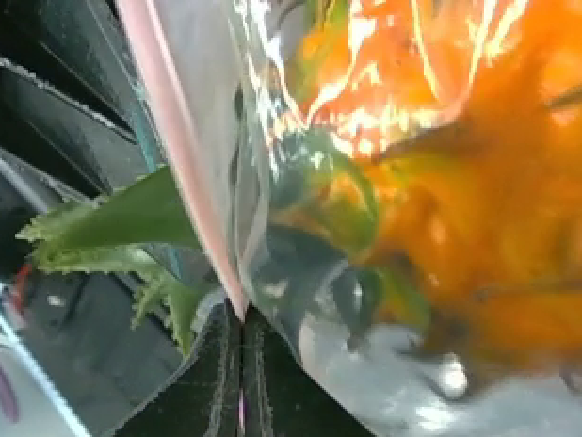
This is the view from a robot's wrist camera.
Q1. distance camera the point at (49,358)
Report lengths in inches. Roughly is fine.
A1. 24 inches

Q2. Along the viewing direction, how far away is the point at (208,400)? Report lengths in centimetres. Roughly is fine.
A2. 9 centimetres

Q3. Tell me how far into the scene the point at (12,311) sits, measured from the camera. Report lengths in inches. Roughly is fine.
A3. 26 inches

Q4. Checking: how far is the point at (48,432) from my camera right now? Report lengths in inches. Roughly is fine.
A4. 24 inches

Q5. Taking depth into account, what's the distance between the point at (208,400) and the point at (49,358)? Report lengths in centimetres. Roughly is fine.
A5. 56 centimetres

